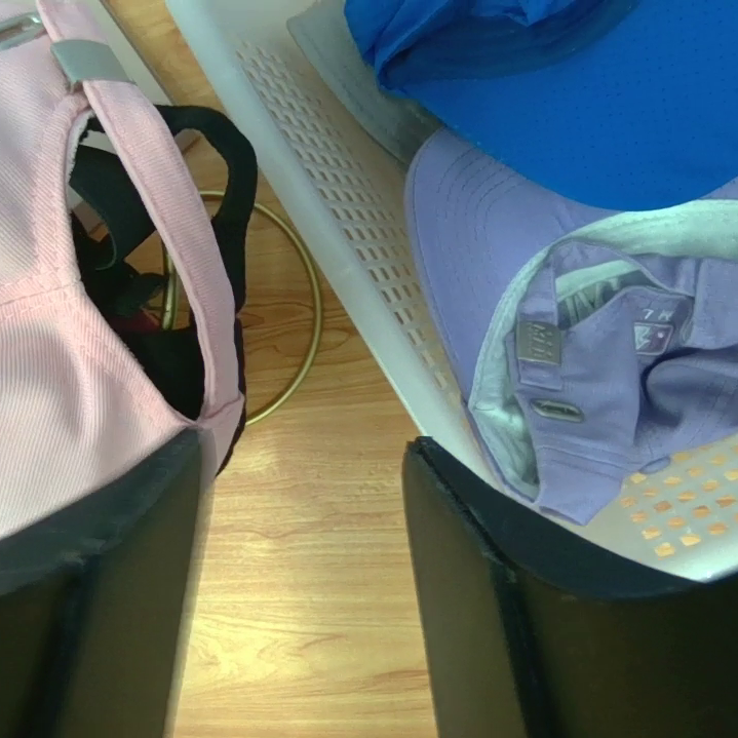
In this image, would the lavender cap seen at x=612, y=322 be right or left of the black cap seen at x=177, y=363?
right
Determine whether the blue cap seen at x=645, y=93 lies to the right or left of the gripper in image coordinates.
right
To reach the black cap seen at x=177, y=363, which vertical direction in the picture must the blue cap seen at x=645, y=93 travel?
down
